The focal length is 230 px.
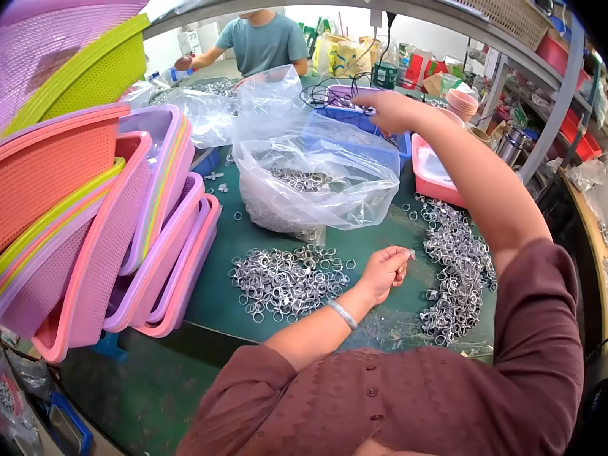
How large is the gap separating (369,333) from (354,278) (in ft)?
0.369

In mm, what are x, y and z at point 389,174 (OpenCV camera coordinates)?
(152, -93, 384)

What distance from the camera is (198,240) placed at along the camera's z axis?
15.12 inches

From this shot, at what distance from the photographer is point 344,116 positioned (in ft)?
2.205

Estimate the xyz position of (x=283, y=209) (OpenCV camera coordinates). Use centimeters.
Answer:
(-3.1, -2.7, 35.1)

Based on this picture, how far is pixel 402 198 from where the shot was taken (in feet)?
1.806

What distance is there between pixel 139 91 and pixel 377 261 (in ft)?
3.623

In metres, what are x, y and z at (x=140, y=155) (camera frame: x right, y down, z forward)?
(-0.182, -0.082, 0.204)

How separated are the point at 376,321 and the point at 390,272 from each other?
0.358ft

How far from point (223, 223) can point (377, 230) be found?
1.158 feet

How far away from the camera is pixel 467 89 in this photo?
1.323m

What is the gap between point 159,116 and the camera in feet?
0.887

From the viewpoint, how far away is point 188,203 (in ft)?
1.060

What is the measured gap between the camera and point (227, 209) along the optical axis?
0.547 meters

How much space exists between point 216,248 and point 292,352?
279mm

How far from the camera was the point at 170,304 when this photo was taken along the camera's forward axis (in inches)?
12.37

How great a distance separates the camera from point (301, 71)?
3.265 ft
